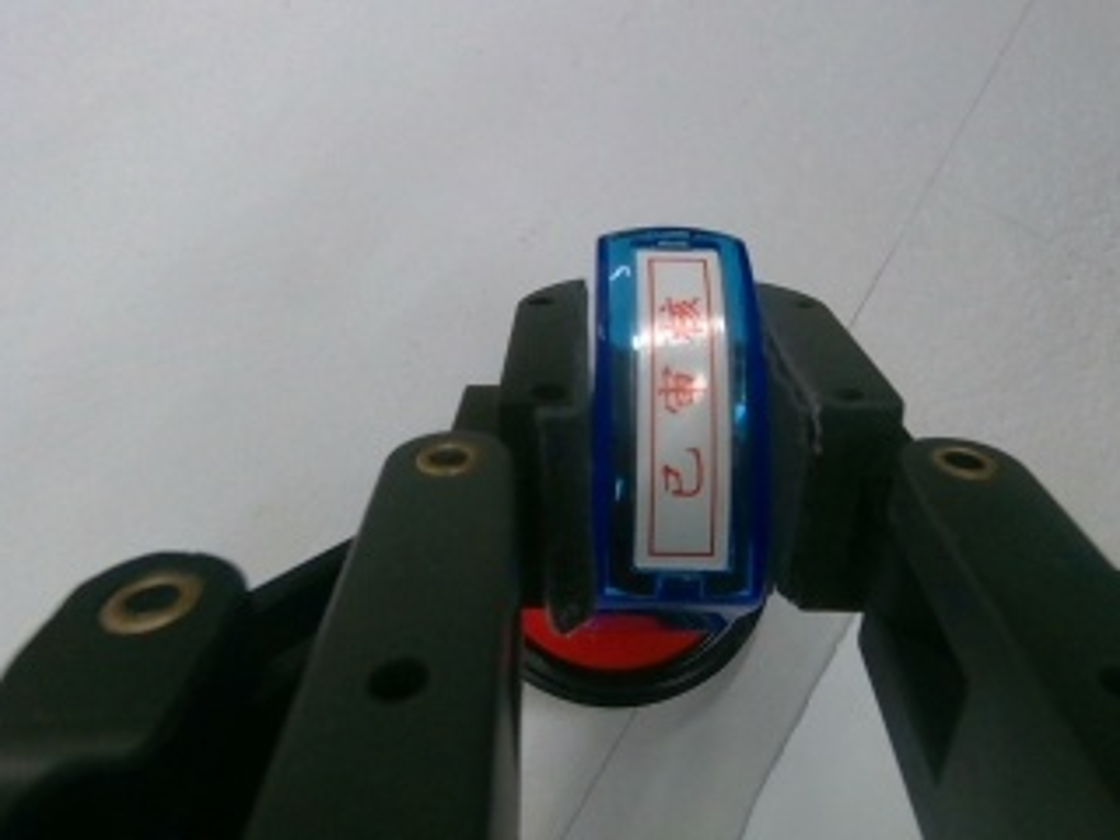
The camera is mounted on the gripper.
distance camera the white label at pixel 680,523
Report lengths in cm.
about 9.7 centimeters
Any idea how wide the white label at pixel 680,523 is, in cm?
about 1.1 centimeters
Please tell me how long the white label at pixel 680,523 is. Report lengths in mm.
about 43 millimeters
